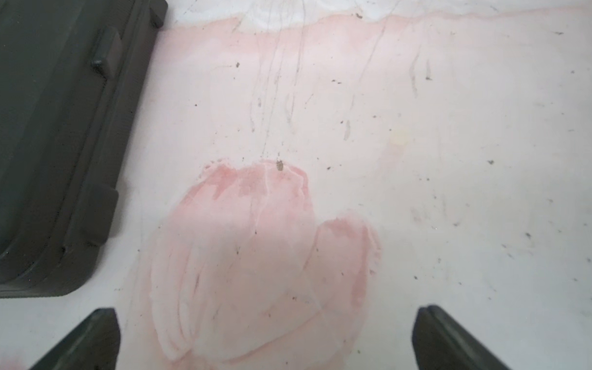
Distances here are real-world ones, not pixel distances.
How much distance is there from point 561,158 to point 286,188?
0.14m

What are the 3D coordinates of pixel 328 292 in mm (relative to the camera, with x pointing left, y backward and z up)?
(-14, -157, -44)

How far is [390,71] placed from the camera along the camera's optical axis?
208 mm

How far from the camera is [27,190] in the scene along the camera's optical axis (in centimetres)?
12.6

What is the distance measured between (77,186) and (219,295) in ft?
0.28

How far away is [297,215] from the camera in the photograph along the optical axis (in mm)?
174

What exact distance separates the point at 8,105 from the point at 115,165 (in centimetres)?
5.8

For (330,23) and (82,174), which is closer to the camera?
(82,174)

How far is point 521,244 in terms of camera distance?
0.16 metres

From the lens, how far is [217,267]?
16.6 cm

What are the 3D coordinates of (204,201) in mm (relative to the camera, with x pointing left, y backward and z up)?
(52, -182, -8)

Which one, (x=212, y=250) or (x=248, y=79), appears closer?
(x=212, y=250)

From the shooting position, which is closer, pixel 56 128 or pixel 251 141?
pixel 56 128

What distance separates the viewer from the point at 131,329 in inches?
6.21

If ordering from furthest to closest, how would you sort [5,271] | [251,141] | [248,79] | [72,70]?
[248,79]
[251,141]
[72,70]
[5,271]

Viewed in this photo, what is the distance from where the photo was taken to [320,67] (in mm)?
216

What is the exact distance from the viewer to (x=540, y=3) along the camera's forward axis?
21.9 cm

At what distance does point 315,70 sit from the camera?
0.705 feet

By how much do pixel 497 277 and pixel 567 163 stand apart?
0.223 ft

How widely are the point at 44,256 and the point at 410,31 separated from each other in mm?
241

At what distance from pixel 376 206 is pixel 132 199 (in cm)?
13.7

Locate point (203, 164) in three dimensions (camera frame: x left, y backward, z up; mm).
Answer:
(56, -192, 12)

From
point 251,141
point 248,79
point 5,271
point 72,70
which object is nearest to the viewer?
point 5,271
